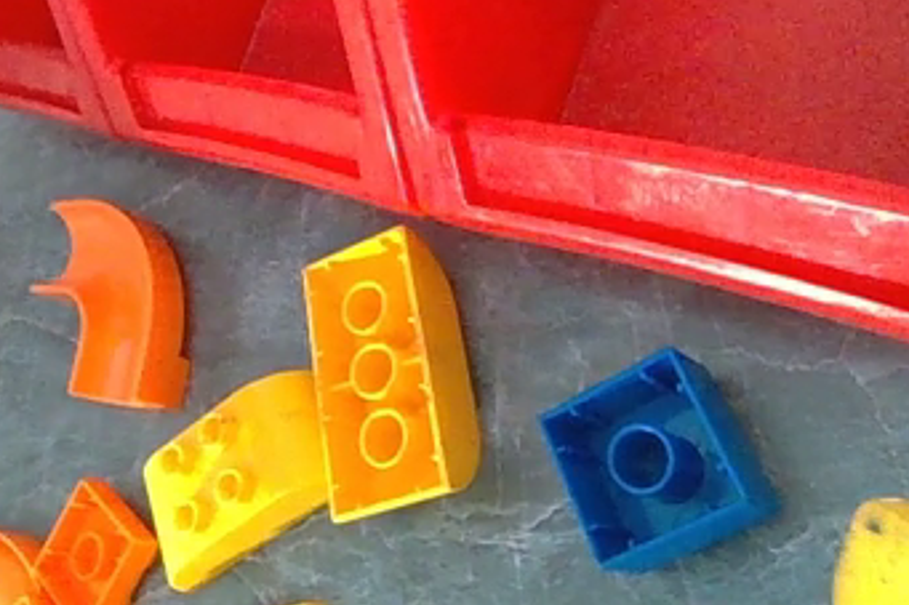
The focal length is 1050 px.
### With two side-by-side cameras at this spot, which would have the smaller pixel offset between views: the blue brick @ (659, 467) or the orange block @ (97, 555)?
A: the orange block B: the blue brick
A

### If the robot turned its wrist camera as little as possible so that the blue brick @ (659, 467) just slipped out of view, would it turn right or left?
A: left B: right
A

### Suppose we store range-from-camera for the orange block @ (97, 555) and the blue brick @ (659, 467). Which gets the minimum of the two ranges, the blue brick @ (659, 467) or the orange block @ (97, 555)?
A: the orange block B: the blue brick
B

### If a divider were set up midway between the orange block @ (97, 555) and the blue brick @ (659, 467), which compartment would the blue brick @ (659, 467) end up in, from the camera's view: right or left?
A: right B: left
A

